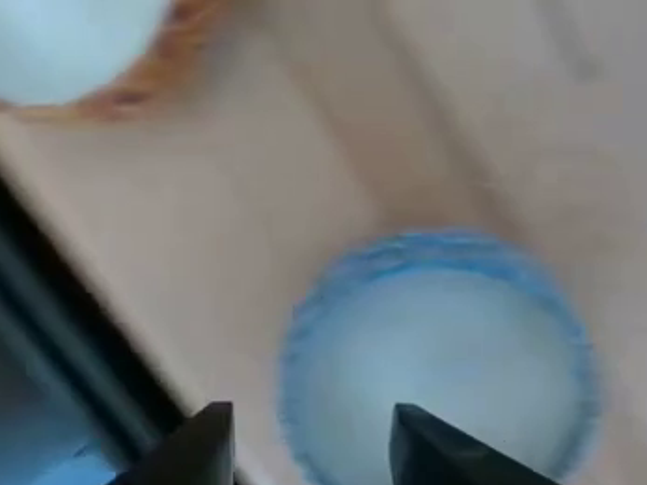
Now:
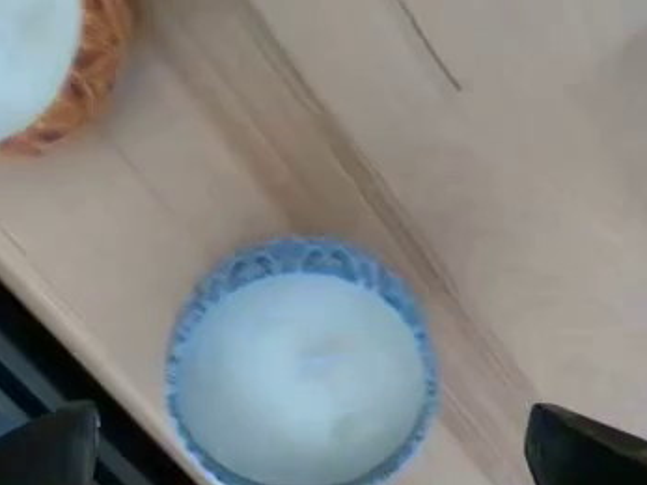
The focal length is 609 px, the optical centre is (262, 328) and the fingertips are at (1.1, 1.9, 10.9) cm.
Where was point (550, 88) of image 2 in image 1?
out of view
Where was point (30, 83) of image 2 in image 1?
[114, 36]
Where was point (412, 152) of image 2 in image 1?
[530, 140]
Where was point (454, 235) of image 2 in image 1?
[568, 240]
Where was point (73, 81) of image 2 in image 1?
[161, 36]
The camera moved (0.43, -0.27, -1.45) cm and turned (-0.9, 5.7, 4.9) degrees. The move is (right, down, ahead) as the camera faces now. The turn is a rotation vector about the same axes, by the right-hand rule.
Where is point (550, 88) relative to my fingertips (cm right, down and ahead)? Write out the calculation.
Match in image 1: out of view, so can't triangulate
Estimated depth ≈ 14.2 cm
Right of the camera = (x - centre x) × depth / focal length = (550 - 262) × 14.2 / 609 = 6.7 cm
Down from the camera = (y - centre y) × depth / focal length = (88 - 328) × 14.2 / 609 = -5.6 cm
From the fingertips = (right, down, depth) - fingertips = (6.7, -5.6, 14.2) - (1.1, 1.9, 10.9) = (5.6, -7.5, 3.3) cm
Would closing now pinch that exact spot? no
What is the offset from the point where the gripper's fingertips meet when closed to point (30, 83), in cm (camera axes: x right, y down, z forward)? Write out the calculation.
Match in image 1: (114, 36)
Lens distortion: small
With the camera's turn undone = (114, 36) rotated by (0.9, -5.7, -4.9) degrees = (20, 31)
Parallax in y = 31 - 83 = -52 px
Pixels from centre = 31 - 328 = -297 px
Depth = (focal length × move down - pixels from centre × move ahead) / parallax = (609 × (-0.27) - (-297) × (-1.45)) / (-52) = (-164.43 - 430.65) / (-52) = -595.08 / (-52) = 11.4 cm
Right of the camera = (x - centre x) × depth / focal length = (30 - 262) × 11.4 / 609 = -4.3 cm
Down from the camera = (y - centre y) × depth / focal length = (83 - 328) × 11.4 / 609 = -4.6 cm
From the fingertips = (right, down, depth) - fingertips = (-4.3, -4.6, 11.4) - (1.1, 1.9, 10.9) = (-5.4, -6.5, 0.5) cm
Would closing now pinch that exact spot? no
